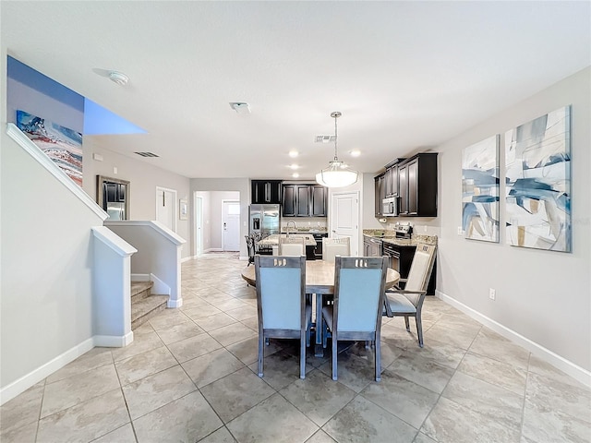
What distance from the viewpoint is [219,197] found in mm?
9367

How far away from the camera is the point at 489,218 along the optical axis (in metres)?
2.80

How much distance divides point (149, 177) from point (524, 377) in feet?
21.7

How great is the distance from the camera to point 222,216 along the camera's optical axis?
30.9ft

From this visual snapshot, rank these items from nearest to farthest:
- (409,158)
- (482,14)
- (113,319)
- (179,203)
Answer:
(482,14) → (113,319) → (409,158) → (179,203)

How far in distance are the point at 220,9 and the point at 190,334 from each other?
2.91m

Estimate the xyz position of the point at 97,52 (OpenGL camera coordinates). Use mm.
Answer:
(-1423, 1217, -1740)

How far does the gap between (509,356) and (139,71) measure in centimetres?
411

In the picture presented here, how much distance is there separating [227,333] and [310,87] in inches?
106

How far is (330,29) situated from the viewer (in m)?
1.52

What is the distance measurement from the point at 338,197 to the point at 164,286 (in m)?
5.02

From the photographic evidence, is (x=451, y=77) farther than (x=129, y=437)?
Yes

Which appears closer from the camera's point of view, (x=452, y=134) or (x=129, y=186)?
(x=452, y=134)

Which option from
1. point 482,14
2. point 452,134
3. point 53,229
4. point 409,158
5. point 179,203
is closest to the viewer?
point 482,14

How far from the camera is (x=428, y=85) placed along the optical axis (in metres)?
2.13

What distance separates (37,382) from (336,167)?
10.7 feet

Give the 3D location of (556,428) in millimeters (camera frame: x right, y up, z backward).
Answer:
(1594, -1267, -1480)

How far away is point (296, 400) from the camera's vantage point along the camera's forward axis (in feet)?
5.60

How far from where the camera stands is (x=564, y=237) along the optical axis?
202 cm

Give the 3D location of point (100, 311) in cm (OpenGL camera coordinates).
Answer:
(-194, -90, -241)

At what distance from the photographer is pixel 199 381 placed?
1.91 metres

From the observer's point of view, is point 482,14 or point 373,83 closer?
point 482,14

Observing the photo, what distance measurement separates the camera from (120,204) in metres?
4.52
